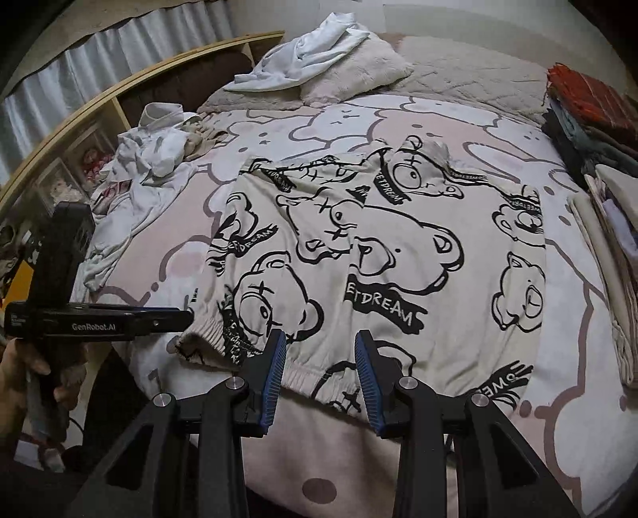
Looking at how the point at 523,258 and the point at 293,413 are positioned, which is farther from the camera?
the point at 523,258

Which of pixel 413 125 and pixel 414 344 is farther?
pixel 413 125

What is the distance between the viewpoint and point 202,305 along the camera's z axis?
0.683 ft

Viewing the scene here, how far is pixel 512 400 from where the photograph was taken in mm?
124

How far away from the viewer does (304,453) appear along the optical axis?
140 mm

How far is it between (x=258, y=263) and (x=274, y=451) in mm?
173

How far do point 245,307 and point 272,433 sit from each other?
10.8cm

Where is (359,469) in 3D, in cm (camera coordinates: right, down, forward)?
(2.6, 13.3, 12.6)

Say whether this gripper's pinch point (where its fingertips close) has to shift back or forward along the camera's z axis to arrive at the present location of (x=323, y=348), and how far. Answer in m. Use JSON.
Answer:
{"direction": "forward", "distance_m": 0.050}

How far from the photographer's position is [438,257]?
0.217 meters

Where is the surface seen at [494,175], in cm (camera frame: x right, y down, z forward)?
(27.9, -15.8, 30.0)

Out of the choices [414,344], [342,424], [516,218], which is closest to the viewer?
[342,424]

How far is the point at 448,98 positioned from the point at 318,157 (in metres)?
0.537

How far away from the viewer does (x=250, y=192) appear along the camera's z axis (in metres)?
0.349

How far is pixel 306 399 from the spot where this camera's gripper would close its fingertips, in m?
0.069

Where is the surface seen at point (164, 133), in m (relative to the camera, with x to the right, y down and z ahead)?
(-0.374, -0.336, 0.430)

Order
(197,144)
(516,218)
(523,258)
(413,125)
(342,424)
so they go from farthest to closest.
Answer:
(197,144) → (413,125) → (516,218) → (523,258) → (342,424)

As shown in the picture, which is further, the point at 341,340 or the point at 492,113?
the point at 492,113

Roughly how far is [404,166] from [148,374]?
1.301 ft

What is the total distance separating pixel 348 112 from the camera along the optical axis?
540mm

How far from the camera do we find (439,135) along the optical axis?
1.304ft

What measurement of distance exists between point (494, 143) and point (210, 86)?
975 mm

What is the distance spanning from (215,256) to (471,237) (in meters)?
0.281

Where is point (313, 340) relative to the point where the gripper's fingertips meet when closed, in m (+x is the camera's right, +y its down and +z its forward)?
(-0.007, 0.015, 0.055)

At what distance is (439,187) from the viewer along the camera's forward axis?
28.1 cm

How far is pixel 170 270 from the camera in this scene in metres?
0.266

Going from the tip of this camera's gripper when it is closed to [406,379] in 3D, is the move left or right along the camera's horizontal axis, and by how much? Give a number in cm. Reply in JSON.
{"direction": "right", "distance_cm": 2.9}
